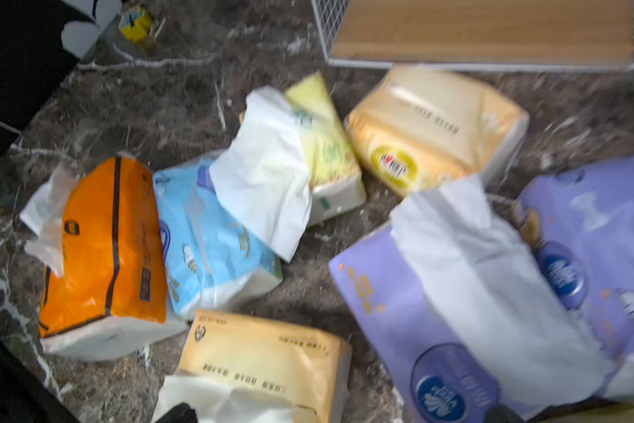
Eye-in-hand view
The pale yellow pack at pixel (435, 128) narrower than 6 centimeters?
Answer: Nope
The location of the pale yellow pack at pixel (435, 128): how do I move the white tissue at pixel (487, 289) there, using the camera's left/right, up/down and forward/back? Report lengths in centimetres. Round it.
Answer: Left 0 centimeters, up 11 centimeters, forward 7 centimeters
